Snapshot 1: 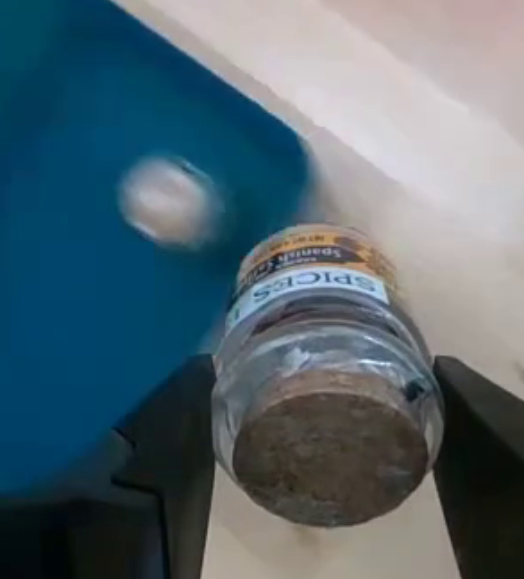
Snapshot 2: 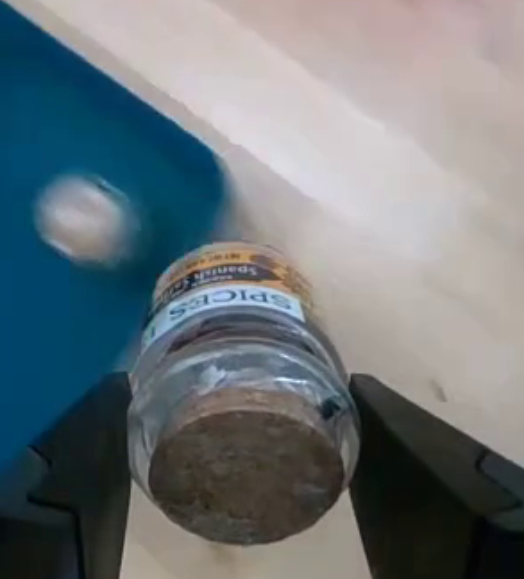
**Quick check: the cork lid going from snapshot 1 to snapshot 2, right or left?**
left

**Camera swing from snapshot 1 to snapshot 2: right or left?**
right

